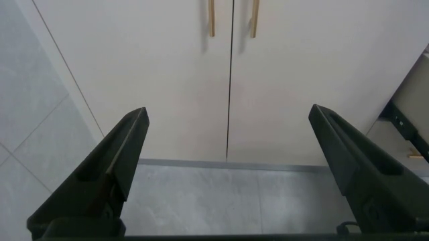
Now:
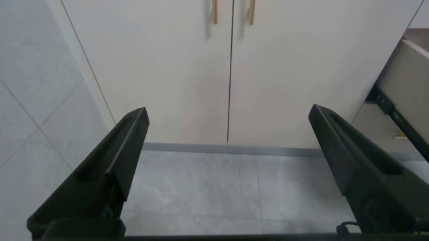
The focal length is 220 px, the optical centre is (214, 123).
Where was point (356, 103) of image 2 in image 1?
[369, 120]
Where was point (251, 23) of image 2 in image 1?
[253, 36]
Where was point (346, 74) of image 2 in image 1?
[359, 90]
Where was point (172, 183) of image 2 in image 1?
[167, 201]
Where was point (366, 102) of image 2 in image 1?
[379, 118]
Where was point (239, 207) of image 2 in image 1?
[239, 230]
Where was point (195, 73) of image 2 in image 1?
[190, 88]
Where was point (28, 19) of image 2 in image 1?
out of view
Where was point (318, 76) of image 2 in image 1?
[327, 92]
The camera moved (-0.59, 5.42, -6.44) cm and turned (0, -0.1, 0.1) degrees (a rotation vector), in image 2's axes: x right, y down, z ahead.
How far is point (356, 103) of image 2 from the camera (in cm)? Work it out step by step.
In image 1: (369, 120)
Lens distortion: small
With the camera's turn undone = (369, 120) rotated by (0, 0.1, -0.1) degrees = (370, 120)
Shift in y = 120 − 103 = 17 px
Pixels from centre = 120 − 123 = -3 px
Depth = (focal length × move down − pixels from centre × move ahead) / shift = (220 × 5.42 − (-3) × (-6.44)) / 17 = (1192.4 − 19.32) / 17 = 1173.08 / 17 = 69.0 cm
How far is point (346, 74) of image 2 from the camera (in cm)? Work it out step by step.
In image 1: (359, 90)
Lens distortion: small
With the camera's turn undone = (359, 90) rotated by (0, 0.1, -0.1) degrees = (359, 90)
Shift in y = 90 − 74 = 16 px
Pixels from centre = 90 − 123 = -33 px
Depth = (focal length × move down − pixels from centre × move ahead) / shift = (220 × 5.42 − (-33) × (-6.44)) / 16 = (1192.4 − 212.52) / 16 = 979.88 / 16 = 61.2 cm
